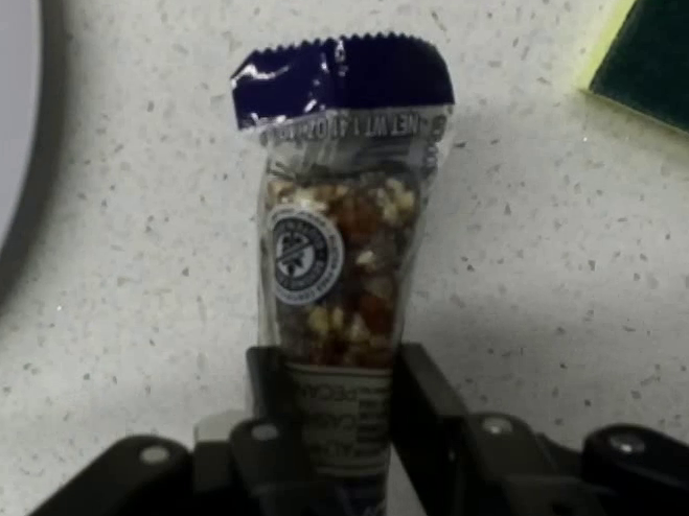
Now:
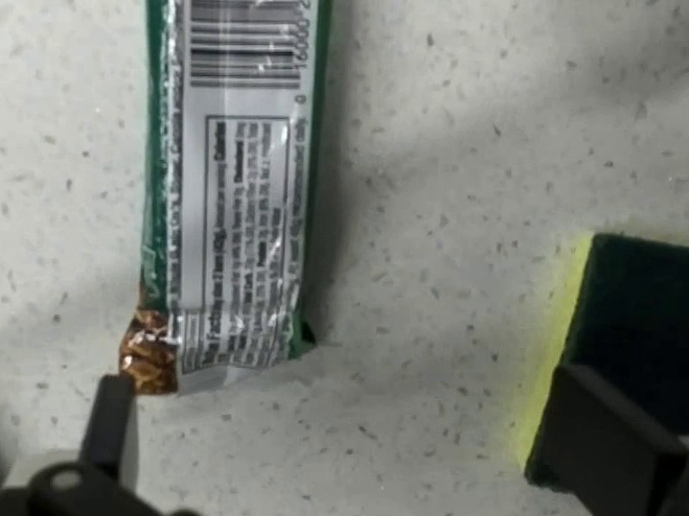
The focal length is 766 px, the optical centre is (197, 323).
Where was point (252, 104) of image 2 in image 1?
out of view
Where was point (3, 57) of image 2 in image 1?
out of view
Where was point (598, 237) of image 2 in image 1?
out of view
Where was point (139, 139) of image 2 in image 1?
out of view
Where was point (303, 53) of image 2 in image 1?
out of view
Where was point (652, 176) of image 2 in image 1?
out of view
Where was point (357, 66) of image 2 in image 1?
out of view
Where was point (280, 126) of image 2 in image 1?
out of view
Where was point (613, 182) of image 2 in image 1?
out of view
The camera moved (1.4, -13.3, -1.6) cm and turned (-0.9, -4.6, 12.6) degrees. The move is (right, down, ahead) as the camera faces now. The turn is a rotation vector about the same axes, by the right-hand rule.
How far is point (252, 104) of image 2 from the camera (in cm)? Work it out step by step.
In image 1: out of view, so can't triangulate
Depth by eye: about 18.1 cm
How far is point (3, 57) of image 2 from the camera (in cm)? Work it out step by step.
In image 1: out of view, so can't triangulate
Depth by eye: about 19.3 cm
